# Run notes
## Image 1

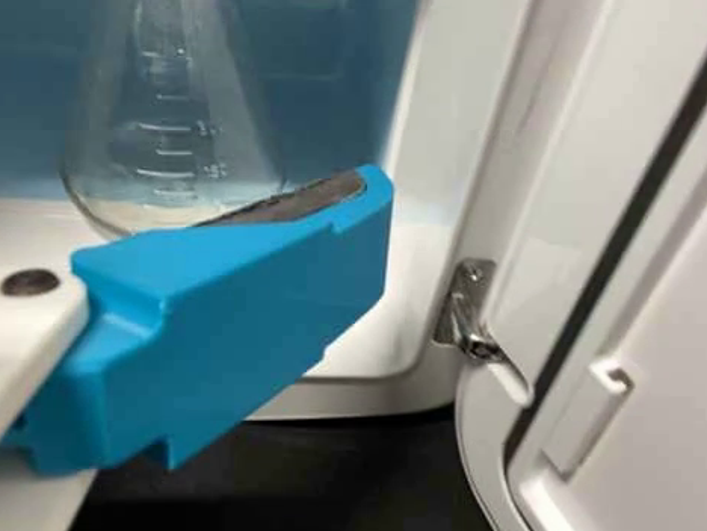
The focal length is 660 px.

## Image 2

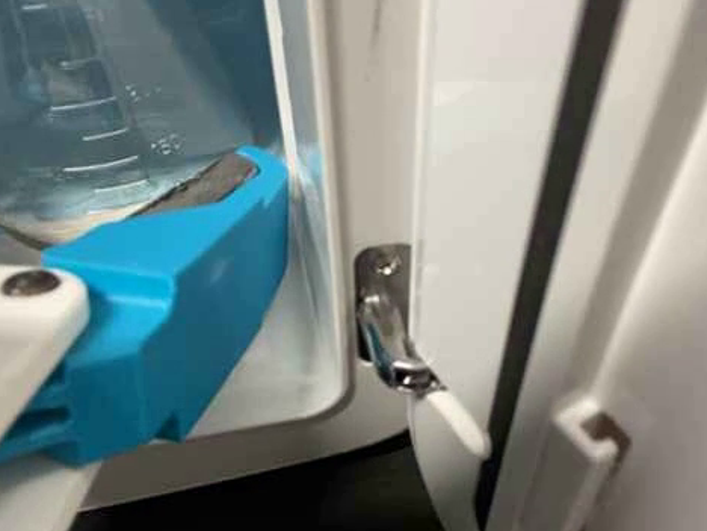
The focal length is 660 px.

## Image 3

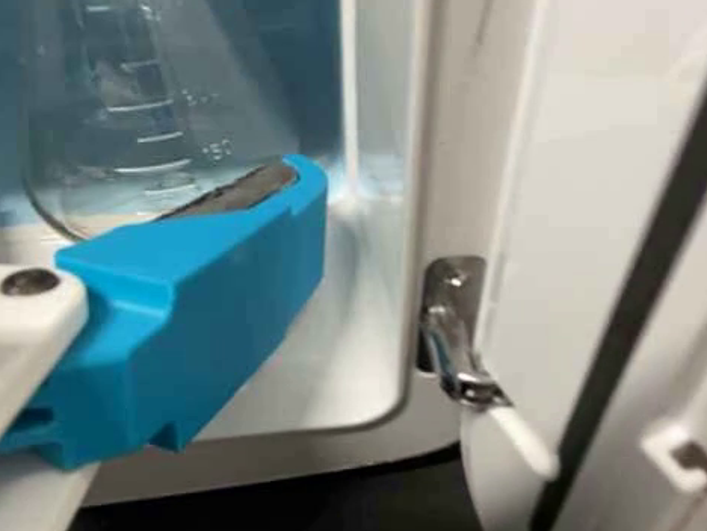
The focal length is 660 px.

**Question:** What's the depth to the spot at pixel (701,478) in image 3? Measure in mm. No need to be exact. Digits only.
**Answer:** 84

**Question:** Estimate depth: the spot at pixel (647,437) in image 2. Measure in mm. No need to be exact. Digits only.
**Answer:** 84

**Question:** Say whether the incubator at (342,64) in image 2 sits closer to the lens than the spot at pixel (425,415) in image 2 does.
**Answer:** Yes.

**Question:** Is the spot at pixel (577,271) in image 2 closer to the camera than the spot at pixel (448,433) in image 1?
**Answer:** Yes.

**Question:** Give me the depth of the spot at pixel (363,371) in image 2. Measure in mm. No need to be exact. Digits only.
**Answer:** 151

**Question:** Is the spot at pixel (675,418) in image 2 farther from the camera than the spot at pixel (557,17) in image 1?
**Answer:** No.

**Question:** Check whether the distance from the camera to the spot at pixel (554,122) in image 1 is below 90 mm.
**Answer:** No.

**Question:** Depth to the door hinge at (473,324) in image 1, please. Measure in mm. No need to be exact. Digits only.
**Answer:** 190

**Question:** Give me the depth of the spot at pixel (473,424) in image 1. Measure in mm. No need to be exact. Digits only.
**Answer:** 201

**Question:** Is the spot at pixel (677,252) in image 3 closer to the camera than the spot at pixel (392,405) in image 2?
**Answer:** Yes.

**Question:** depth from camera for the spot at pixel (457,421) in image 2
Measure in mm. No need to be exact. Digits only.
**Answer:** 122

